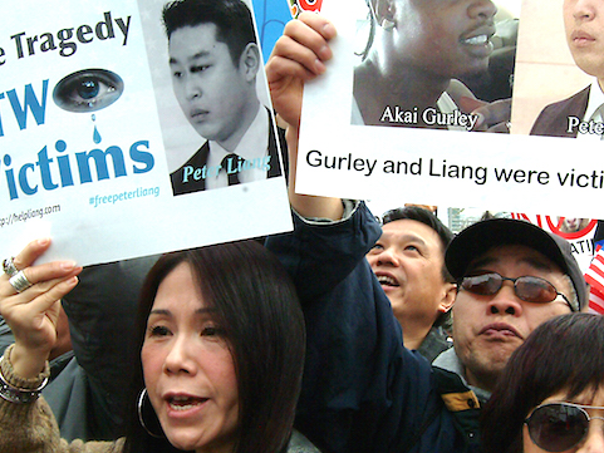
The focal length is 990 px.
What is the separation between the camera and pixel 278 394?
86.5 inches

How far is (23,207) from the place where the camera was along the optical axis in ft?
7.41

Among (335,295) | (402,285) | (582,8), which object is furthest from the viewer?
(402,285)

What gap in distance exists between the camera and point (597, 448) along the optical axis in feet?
6.40

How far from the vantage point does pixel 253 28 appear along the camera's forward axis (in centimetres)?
209

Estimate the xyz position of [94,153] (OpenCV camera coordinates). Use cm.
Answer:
(-45, -16, 221)

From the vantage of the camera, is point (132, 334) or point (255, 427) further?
point (132, 334)

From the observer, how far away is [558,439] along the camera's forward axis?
1.99 m

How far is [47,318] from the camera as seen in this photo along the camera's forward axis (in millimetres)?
2207

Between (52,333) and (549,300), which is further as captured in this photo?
(549,300)

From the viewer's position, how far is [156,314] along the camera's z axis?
7.46ft

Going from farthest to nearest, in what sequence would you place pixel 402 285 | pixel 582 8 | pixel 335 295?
pixel 402 285, pixel 335 295, pixel 582 8

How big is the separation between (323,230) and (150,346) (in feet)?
1.57

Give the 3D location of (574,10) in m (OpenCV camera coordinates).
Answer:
(0.57, -0.45, 2.07)

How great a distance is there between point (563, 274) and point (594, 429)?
1001mm

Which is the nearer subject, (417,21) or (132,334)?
(417,21)

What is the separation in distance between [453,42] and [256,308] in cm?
73

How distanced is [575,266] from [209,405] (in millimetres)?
1336

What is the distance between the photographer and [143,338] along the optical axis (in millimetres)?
2329

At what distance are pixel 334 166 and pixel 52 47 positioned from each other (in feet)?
2.21

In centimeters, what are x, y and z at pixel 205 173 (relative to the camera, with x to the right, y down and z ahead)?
(-20, -11, 214)

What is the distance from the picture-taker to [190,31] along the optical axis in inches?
84.9

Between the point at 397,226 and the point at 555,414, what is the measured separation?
1842mm
